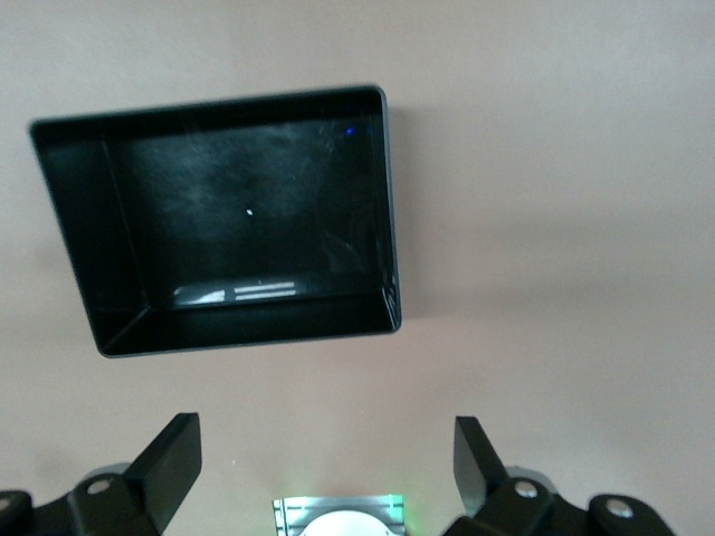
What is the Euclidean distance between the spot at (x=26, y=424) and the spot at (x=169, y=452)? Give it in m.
About 0.640 metres.
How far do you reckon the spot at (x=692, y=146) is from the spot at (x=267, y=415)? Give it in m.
About 0.612 metres.
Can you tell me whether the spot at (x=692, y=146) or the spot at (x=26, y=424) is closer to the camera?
The spot at (x=692, y=146).
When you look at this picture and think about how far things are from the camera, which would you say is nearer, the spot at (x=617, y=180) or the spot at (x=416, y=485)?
The spot at (x=617, y=180).
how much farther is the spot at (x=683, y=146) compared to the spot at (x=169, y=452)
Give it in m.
About 0.355 metres.
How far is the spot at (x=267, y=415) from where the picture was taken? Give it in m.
About 0.589 metres.
